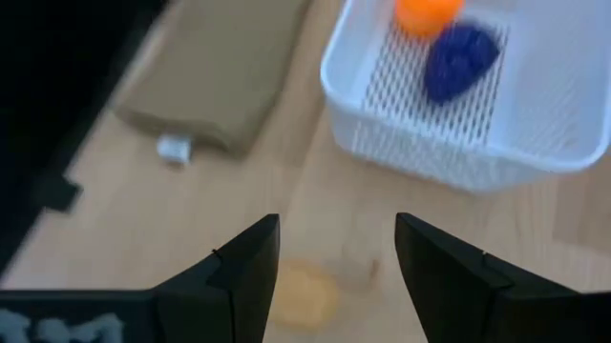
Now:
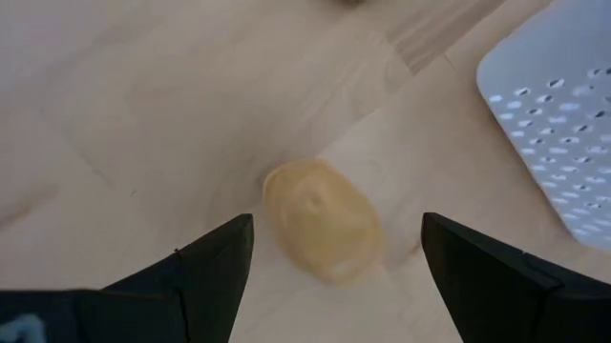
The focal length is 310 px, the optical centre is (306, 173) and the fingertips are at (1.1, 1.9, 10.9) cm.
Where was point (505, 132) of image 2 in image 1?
[379, 164]
